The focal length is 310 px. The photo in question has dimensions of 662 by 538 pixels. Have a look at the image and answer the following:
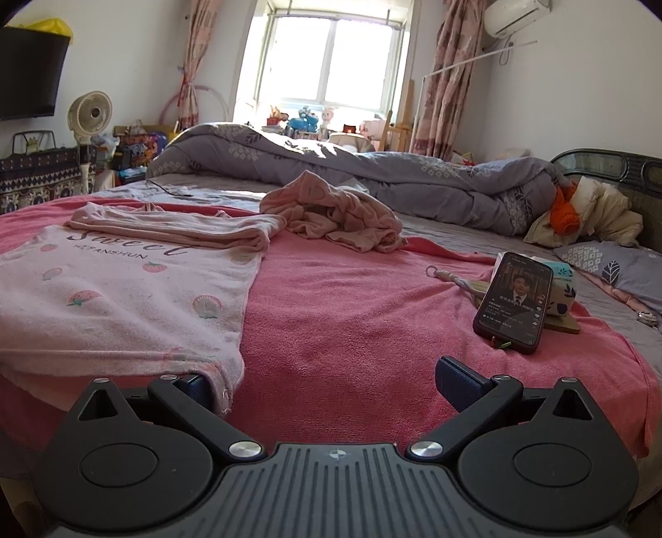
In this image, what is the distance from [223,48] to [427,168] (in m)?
2.336

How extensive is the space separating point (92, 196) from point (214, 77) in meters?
2.277

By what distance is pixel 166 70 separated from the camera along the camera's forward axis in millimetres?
2027

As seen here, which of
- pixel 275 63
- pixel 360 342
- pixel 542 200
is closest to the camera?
pixel 360 342

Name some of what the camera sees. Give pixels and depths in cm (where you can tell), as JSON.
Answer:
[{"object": "window", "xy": [331, 62]}, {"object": "shirt", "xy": [124, 298], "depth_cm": 22.3}]

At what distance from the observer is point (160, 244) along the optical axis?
0.374m

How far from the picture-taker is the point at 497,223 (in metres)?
1.028

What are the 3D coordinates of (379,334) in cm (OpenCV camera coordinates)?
(3.4, 4.0, 25.3)

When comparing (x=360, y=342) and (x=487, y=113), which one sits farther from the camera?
(x=487, y=113)

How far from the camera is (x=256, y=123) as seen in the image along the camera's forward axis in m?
2.874

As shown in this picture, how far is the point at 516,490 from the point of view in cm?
3.9

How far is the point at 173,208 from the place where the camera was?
1.854ft

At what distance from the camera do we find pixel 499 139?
194.9 centimetres

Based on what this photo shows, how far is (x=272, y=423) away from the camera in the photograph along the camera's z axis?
0.179 meters

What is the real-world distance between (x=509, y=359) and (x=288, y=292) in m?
0.224

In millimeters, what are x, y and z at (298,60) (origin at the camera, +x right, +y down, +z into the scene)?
(-418, -2427, 2677)

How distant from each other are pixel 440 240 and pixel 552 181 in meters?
0.716

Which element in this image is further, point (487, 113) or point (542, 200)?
point (487, 113)
